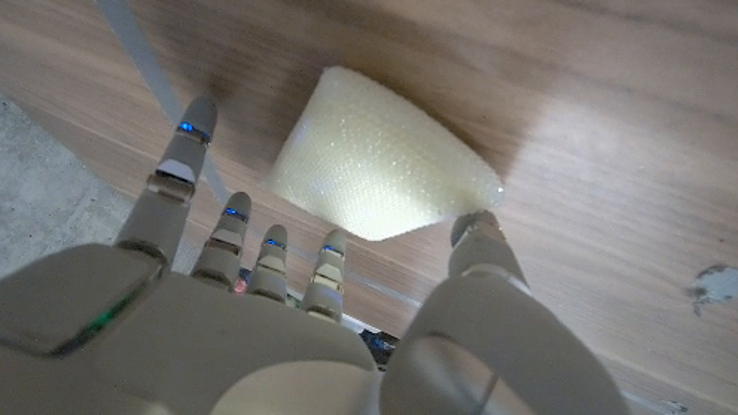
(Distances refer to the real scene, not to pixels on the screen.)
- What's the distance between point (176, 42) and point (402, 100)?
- 104 millimetres.
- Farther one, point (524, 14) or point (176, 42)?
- Point (176, 42).
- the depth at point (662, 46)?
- 85 millimetres.
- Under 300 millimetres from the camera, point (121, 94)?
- Yep.
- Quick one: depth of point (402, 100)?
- 110 millimetres.
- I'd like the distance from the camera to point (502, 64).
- 100 millimetres.
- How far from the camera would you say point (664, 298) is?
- 173 millimetres.
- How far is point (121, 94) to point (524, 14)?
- 221 millimetres.
